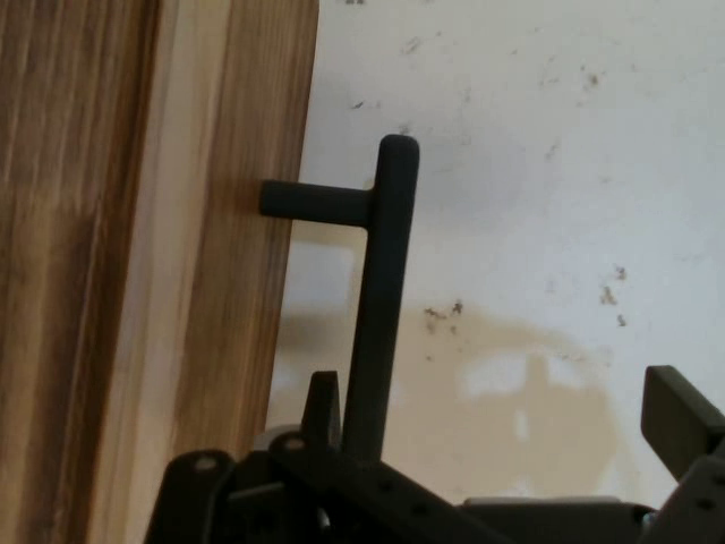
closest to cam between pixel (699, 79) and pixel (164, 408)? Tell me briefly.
For pixel (699, 79) versus pixel (164, 408), closer to the camera is pixel (164, 408).
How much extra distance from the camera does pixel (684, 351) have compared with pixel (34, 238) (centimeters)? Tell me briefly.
With pixel (34, 238) set to zero depth, pixel (684, 351) sits at 10.3 cm.
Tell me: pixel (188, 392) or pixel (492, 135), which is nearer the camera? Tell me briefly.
Comparing pixel (188, 392) and pixel (492, 135), the smaller distance from the camera belongs to pixel (188, 392).
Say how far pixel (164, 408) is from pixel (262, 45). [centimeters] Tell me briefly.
In the real scene, pixel (164, 408) and pixel (262, 45) are separated by 12.4 cm, point to point.
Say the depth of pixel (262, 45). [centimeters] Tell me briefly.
The z-distance from the camera to pixel (262, 45) is 23.4 cm.
